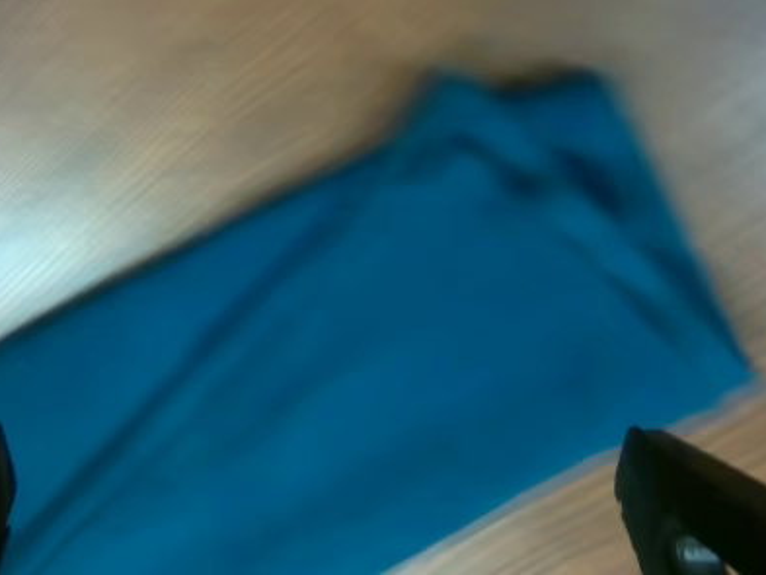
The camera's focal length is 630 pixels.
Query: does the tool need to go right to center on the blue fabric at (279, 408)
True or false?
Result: false
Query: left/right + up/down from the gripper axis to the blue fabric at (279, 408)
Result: 2.0 centimetres left; 10.5 centimetres down
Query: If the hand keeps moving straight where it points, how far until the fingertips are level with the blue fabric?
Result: roughly 13.1 centimetres
